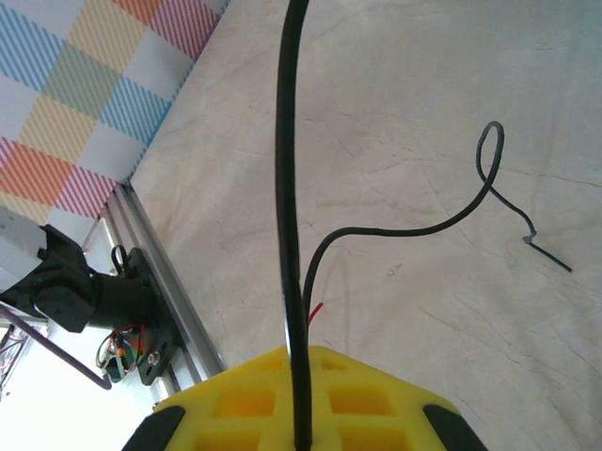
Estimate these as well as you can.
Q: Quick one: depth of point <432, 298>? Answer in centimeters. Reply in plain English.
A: The camera is separated from point <432, 298> by 22.6 cm.
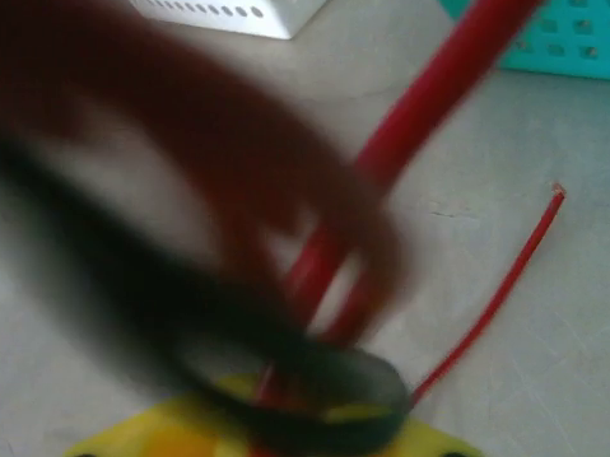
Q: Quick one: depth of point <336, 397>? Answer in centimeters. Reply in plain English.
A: The camera is separated from point <336, 397> by 8.1 cm.
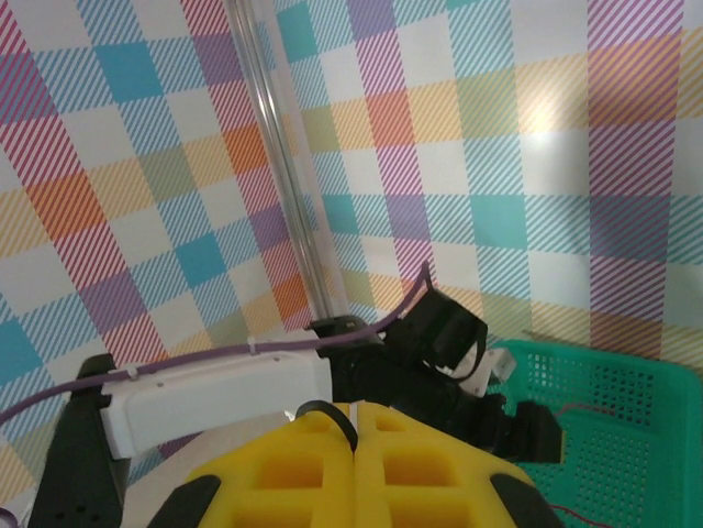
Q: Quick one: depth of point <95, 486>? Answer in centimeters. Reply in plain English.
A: The camera is separated from point <95, 486> by 30.6 cm.
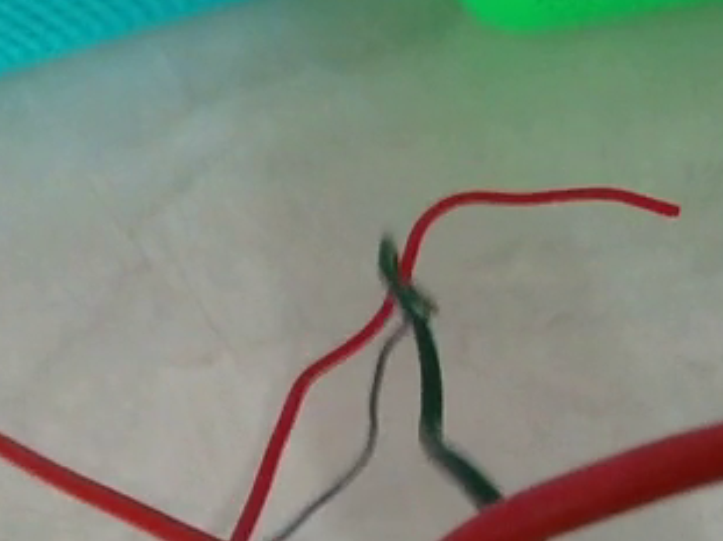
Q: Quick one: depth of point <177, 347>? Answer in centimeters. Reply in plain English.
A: The camera is separated from point <177, 347> by 37.5 cm.
